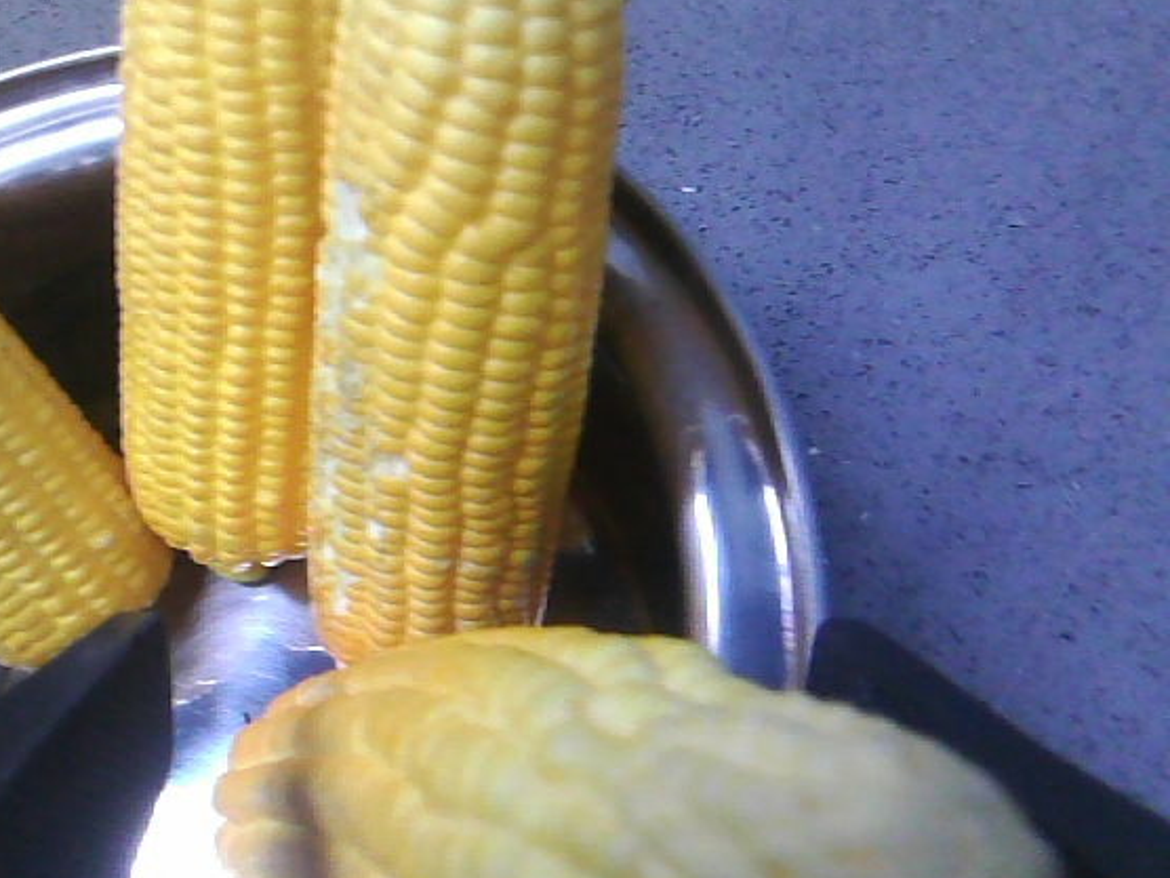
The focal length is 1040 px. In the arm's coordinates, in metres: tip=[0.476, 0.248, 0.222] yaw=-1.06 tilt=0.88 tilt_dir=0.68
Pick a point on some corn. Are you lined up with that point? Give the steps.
Corn: pixel (476, 85)
Spot straight below the gripper: (494, 694)
Gap right in the image ≈ 0.001 m
Gap up in the image ≈ 0.075 m
Image right, in the arm's axes = (cos(yaw), sin(yaw)) = (cos(-1.06), sin(-1.06)) = (0.489, -0.872)
Image up, in the arm's axes = (-sin(yaw), cos(yaw)) = (0.872, 0.489)
Move = gap right × image right + gap up × image up = 0.001 × (0.489, -0.872) + 0.075 × (0.872, 0.489) = (0.066, 0.036) m
Target = tip + move = (0.476, 0.248) + (0.066, 0.036) = (0.542, 0.284) m
Distance to move = √(0.066² + 0.036²) = 0.075 m
Lined up (within 0.02 m)? 0.075 ≥ 0.02, so no
